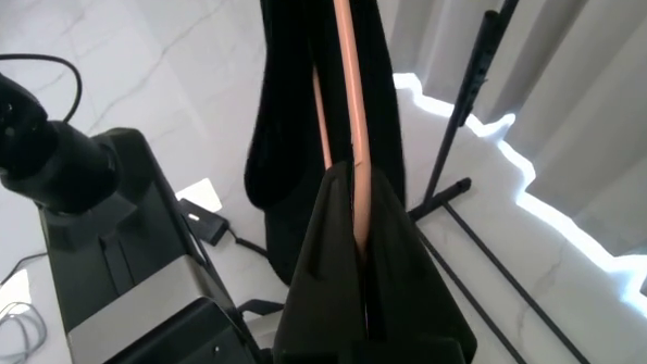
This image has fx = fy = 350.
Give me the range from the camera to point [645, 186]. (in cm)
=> approx. 98.8 cm
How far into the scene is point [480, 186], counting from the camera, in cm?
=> approx. 124.5 cm
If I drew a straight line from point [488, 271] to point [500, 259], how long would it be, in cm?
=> approx. 5.9 cm
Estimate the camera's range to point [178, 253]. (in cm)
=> approx. 35.9 cm
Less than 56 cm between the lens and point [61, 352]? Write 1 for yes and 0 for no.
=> 0
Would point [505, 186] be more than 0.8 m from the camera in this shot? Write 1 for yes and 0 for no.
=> 1
